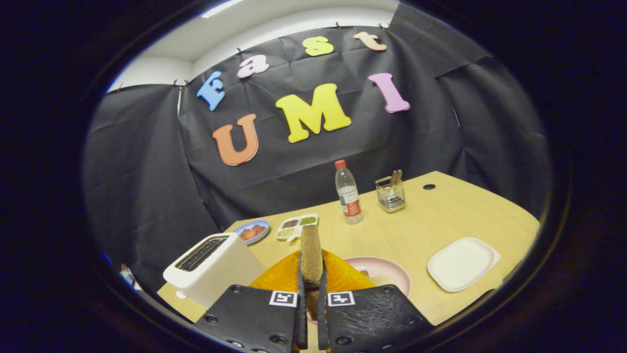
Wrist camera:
| the white toaster @ (216, 267) distance from lens | 17 centimetres |
| the orange plate @ (279, 277) depth | 8 centimetres |
| the pink plate @ (392, 272) depth (from camera) | 22 centimetres |
| the orange plate @ (279, 277) ↔ the white toaster @ (216, 267) distance | 19 centimetres |
| the point at (277, 101) distance from viewpoint | 79 centimetres |
| farther from camera (the point at (438, 114) vs the wooden table @ (401, 235)) | the point at (438, 114) |
